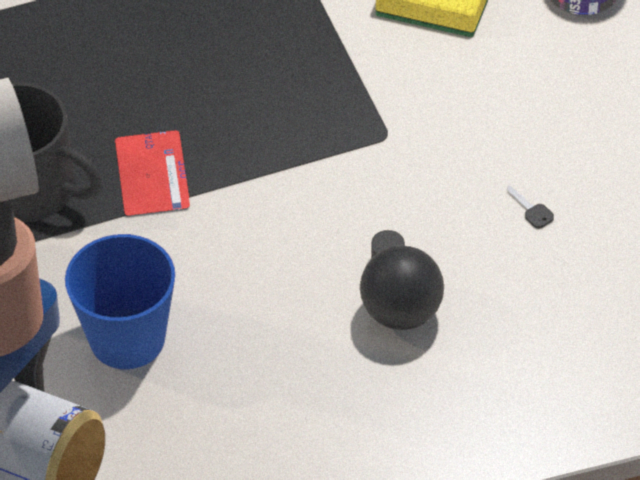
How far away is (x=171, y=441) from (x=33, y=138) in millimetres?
323

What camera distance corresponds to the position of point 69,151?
2.067 metres

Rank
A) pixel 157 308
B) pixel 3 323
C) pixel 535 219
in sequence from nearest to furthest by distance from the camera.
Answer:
1. pixel 3 323
2. pixel 157 308
3. pixel 535 219

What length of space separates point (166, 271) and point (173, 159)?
18.2cm

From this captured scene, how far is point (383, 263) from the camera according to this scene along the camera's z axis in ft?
6.568

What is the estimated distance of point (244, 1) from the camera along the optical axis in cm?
227.0

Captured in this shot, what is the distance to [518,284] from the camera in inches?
81.40

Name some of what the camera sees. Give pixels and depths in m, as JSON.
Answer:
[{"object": "cup", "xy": [122, 298], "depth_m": 2.044}, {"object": "card", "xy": [152, 173], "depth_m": 2.144}]

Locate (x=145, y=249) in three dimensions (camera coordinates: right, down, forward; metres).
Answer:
(-0.136, 0.007, 2.005)

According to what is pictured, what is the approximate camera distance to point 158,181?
2.138m

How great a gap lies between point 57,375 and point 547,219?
1.379 feet

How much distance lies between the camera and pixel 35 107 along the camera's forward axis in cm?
212.0

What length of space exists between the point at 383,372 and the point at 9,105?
0.642 metres

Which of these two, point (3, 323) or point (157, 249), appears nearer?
point (3, 323)

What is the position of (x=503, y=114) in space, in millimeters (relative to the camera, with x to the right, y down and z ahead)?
(156, -107, 2184)

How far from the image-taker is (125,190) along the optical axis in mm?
2132

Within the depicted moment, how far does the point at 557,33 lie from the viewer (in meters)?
2.243

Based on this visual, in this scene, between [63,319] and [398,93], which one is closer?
[63,319]
